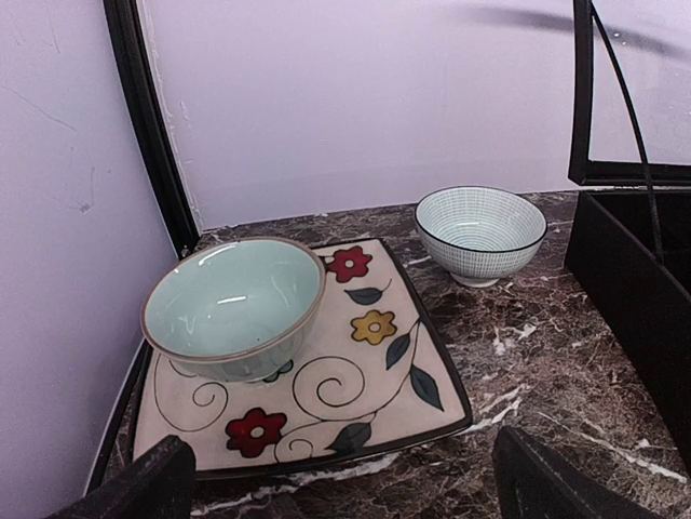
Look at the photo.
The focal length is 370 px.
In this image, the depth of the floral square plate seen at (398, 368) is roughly 9 inches.
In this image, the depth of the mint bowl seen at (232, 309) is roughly 10 inches.
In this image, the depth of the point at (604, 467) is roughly 6 inches.
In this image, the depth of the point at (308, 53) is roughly 15 inches.
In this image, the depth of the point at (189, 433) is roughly 8 inches.
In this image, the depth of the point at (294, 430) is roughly 8 inches.
